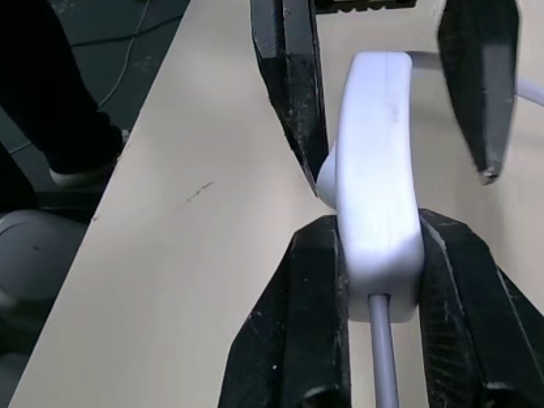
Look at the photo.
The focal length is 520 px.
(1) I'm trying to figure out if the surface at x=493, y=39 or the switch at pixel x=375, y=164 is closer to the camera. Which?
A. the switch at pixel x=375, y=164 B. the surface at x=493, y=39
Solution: A. the switch at pixel x=375, y=164
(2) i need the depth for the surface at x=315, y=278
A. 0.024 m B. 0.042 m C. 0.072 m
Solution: C. 0.072 m
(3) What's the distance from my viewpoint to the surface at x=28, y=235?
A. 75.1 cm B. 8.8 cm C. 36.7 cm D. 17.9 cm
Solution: C. 36.7 cm
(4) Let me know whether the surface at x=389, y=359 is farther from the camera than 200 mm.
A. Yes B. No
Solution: B. No
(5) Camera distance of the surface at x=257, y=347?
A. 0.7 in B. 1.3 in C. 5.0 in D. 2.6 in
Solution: D. 2.6 in
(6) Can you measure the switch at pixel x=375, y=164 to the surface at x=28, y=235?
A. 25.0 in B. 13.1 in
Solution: B. 13.1 in
